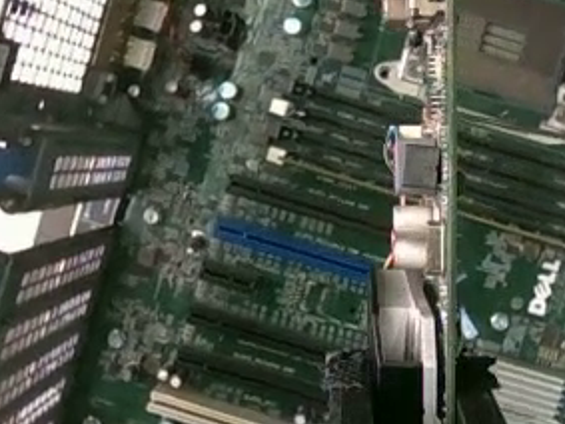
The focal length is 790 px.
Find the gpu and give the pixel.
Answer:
(412, 127)

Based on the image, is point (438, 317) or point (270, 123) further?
point (270, 123)

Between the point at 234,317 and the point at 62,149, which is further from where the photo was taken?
the point at 234,317

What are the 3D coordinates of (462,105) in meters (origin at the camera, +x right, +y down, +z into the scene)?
(0.081, -0.048, 0.345)

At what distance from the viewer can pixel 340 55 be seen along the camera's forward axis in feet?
1.13

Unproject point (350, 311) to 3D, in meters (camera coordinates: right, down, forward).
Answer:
(0.031, 0.044, 0.358)

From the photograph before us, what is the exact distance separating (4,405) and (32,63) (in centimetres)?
12.3

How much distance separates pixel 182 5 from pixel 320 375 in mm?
177

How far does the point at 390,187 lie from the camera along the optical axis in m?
0.35

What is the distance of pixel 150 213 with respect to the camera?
36.5cm

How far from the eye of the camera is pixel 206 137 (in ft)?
1.18

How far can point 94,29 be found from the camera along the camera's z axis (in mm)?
317

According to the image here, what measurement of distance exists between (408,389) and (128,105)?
248mm

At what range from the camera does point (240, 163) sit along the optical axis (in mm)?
360

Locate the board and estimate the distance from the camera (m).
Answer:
[272, 165], 0.357 m

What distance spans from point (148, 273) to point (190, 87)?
8.7cm

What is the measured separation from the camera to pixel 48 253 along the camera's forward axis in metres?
0.29

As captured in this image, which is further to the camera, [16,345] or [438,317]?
[16,345]

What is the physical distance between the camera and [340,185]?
1.162 ft
